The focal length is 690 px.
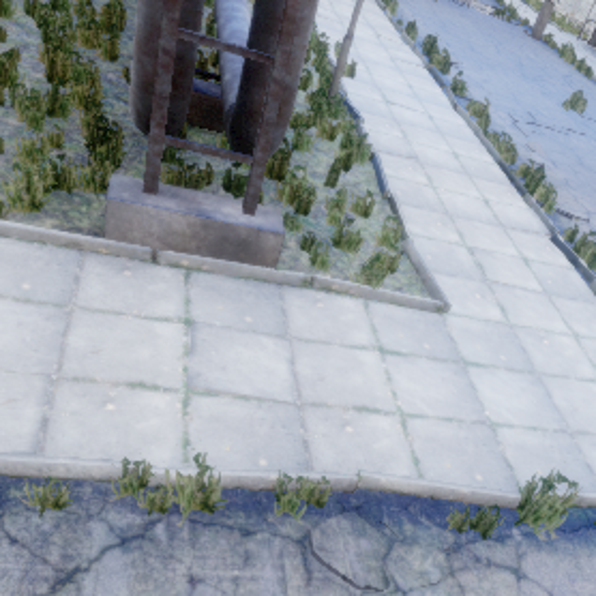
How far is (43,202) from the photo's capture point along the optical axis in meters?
7.87

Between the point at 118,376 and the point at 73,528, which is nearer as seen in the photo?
the point at 73,528

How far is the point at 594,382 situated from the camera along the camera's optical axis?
791cm

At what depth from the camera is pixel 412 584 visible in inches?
189

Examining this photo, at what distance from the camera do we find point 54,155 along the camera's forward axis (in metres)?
9.12

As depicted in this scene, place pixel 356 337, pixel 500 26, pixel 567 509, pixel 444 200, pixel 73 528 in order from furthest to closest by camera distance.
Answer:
1. pixel 500 26
2. pixel 444 200
3. pixel 356 337
4. pixel 567 509
5. pixel 73 528

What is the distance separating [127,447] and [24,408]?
2.57 ft

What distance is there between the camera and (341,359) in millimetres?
7040

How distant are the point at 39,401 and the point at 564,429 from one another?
5026 millimetres

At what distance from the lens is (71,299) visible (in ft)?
22.3

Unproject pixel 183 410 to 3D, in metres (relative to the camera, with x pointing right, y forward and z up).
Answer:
(-0.92, 5.88, -0.97)

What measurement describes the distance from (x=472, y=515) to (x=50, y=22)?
10768 millimetres

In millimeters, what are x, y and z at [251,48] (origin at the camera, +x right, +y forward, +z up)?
(-377, 7374, 2387)

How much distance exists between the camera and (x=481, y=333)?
8198 mm

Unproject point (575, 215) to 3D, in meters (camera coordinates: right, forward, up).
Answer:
(5.24, 12.59, 1.54)

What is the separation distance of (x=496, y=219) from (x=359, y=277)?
4.38m

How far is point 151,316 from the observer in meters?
6.88

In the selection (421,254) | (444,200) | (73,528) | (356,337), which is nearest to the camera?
(73,528)

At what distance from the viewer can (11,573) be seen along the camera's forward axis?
432 centimetres

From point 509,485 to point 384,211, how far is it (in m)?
5.44

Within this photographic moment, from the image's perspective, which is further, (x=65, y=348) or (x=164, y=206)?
(x=164, y=206)

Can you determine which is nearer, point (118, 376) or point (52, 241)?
point (118, 376)

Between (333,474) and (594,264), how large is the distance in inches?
289
